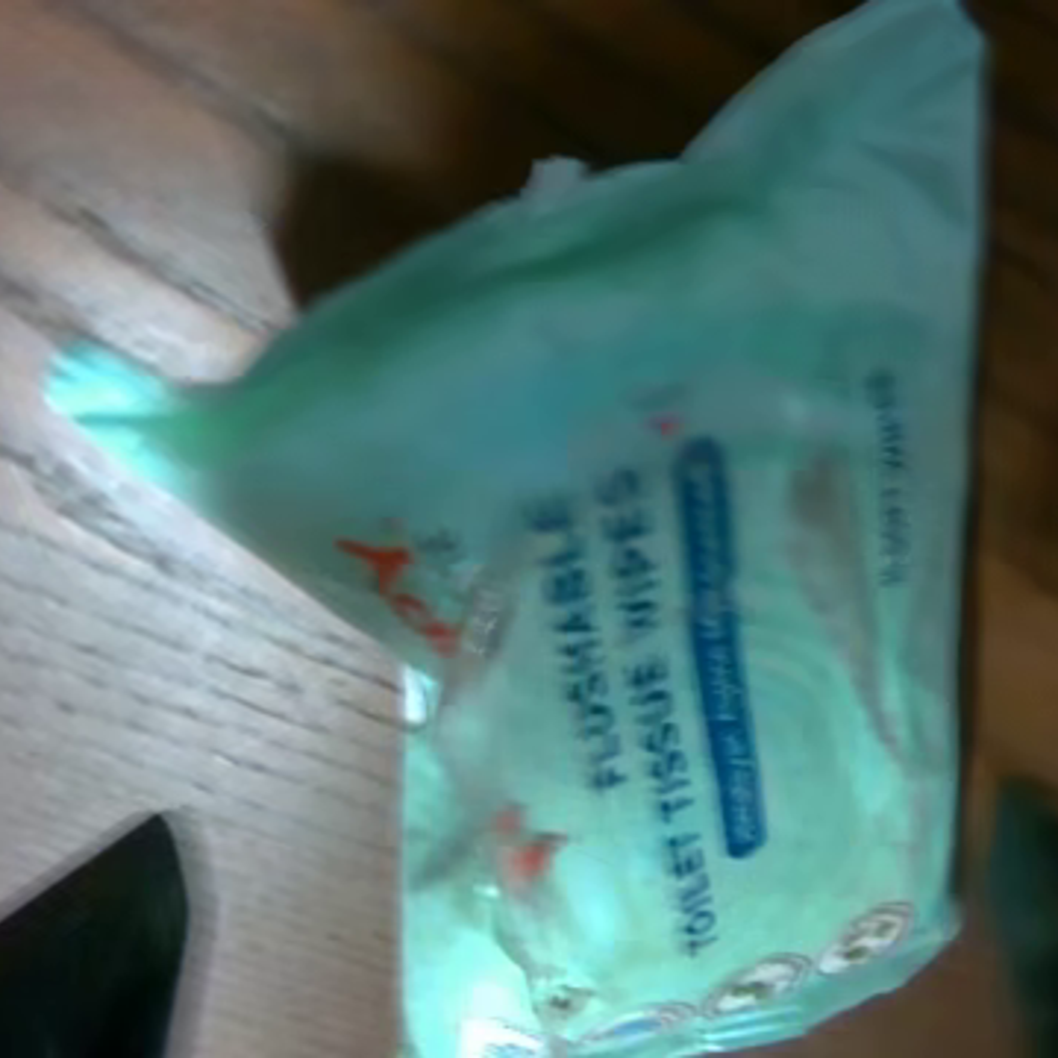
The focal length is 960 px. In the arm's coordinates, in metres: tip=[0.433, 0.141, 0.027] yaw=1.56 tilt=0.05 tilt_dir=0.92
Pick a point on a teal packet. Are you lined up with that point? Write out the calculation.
Teal packet: at (589, 445)
Where the gripper would land: (556, 875)
Gap right in the picture: about 0.003 m
Gap up in the picture: about 0.045 m
Picture right, in the arm's axes = (cos(yaw), sin(yaw)) = (cos(1.56), sin(1.56)) = (0.011, 1.000)
Picture up, in the arm's axes = (-sin(yaw), cos(yaw)) = (-1.000, 0.011)
Move = gap right * picture right + gap up * picture up = 0.003 * (0.011, 1.000) + 0.045 * (-1.000, 0.011) = (-0.045, 0.003) m
New position = tip + move = (0.433, 0.141) + (-0.045, 0.003) = (0.388, 0.144) m
Length of the move = sqrt((-0.045)^2 + 0.003^2) = 0.045 m
Lined up (within 0.02 m)? 0.045 >= 0.02, so no
